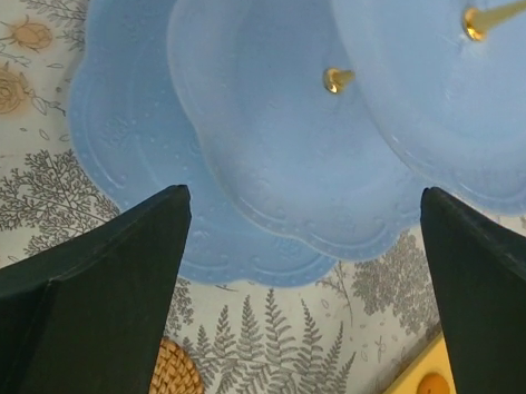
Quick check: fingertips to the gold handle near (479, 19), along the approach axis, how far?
approximately 80mm
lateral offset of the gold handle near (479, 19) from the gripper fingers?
70mm to the right
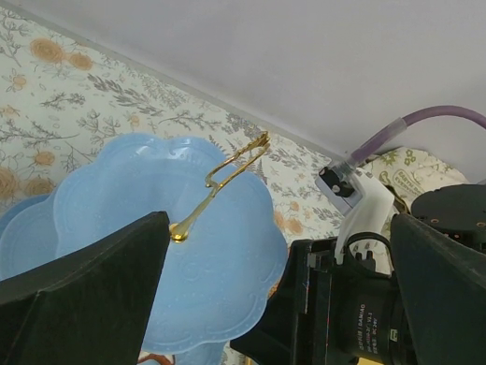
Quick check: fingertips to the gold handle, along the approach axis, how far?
approximately 64mm
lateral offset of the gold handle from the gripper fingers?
70mm to the left
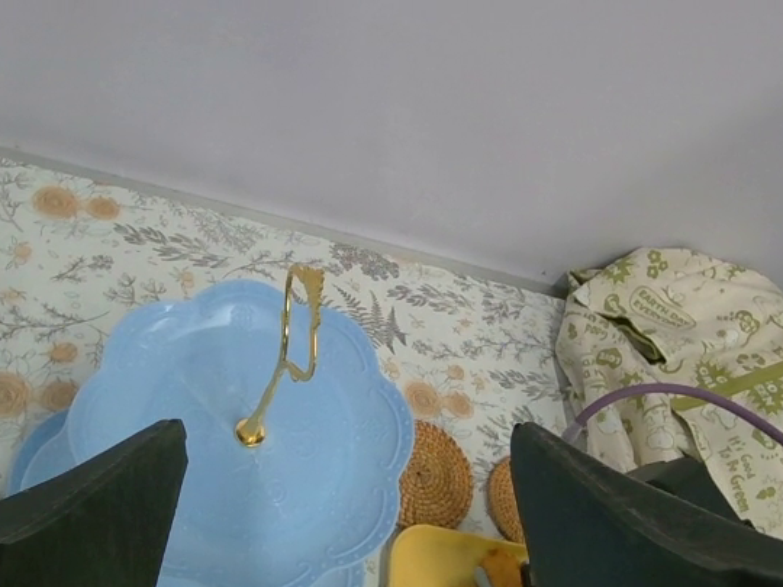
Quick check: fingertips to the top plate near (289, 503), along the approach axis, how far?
approximately 49mm
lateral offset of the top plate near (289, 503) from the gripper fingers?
29mm to the left
